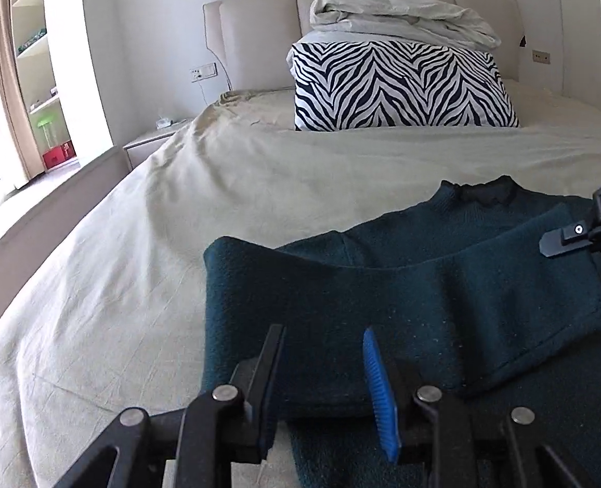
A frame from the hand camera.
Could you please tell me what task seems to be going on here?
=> Folding a dark garment
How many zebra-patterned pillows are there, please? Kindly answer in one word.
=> One
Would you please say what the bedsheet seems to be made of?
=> Woven fabric
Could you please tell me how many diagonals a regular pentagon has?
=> A regular pentagon has five diagonals.
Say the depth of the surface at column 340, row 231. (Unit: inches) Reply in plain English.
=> From the lens, the surface at column 340, row 231 is about 12.9 inches away.
